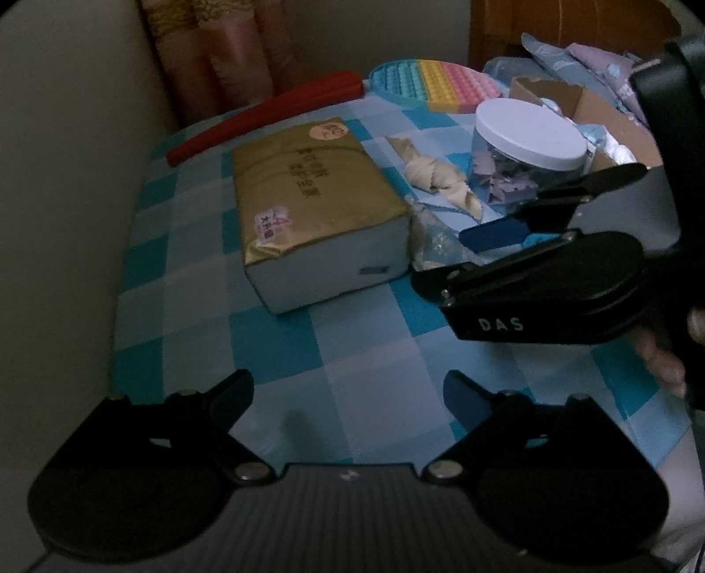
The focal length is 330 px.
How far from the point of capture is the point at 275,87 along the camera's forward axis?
0.512 meters

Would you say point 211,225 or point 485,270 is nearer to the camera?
point 485,270

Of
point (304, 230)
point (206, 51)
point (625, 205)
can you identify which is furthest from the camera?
point (206, 51)

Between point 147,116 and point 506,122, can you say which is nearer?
point 506,122

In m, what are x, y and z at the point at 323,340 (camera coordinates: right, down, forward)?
(-0.016, 0.028, 0.198)

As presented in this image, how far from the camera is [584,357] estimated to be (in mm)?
172

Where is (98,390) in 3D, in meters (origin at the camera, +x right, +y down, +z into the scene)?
(-0.179, 0.068, 0.177)

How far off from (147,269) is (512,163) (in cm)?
30.5

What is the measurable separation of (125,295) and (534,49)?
48.70 inches

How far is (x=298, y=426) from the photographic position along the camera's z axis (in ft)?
0.557

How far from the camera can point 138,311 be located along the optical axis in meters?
0.223

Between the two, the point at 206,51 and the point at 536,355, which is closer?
the point at 536,355

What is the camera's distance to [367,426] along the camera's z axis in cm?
16.7

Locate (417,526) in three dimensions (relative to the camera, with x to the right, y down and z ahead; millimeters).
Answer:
(10, 35, 40)

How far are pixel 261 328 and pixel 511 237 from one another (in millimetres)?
167

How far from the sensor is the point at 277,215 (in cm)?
17.5

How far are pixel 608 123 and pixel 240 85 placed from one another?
52.5 centimetres

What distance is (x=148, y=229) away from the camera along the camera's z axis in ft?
0.903

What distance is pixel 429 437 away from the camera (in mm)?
160

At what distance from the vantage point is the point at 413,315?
0.663ft

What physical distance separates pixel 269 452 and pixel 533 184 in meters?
0.252

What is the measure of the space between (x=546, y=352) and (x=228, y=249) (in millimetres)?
242

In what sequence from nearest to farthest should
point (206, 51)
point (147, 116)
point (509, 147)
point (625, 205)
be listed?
1. point (625, 205)
2. point (509, 147)
3. point (147, 116)
4. point (206, 51)
